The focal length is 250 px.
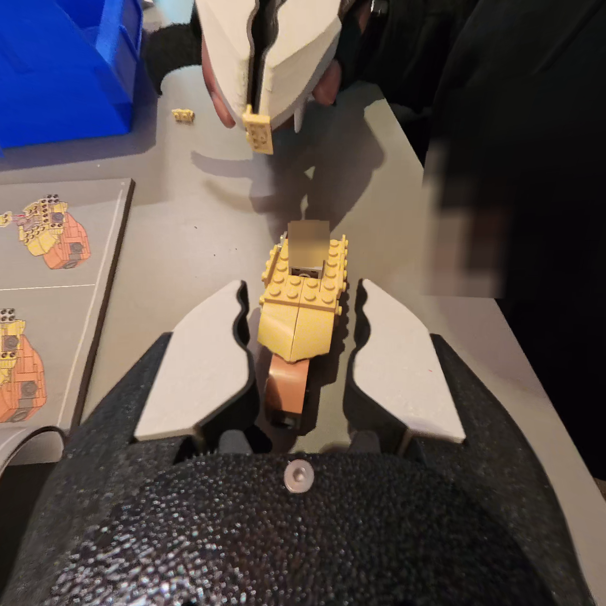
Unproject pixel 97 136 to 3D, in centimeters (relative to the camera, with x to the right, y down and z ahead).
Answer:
(-18.2, -14.7, 22.5)

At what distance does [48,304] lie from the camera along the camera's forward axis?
0.536ft

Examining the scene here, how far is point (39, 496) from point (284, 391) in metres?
0.140

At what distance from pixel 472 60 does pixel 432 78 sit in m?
0.082

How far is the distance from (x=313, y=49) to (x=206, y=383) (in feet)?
0.441

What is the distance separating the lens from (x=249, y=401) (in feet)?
0.237

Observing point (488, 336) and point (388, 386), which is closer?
point (388, 386)

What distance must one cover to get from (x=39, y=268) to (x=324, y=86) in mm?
217

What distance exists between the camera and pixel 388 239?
0.186 meters

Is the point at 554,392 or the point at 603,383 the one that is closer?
the point at 603,383

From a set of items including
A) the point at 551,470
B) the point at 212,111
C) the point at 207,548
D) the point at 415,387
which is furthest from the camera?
the point at 212,111

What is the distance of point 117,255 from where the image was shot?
180 mm

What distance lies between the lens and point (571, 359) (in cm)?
16.0

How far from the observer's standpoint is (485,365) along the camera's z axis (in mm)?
152

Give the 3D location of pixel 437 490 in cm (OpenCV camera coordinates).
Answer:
(2.5, 3.5, 4.7)

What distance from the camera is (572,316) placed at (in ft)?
0.502

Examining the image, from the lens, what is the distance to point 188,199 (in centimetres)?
20.0
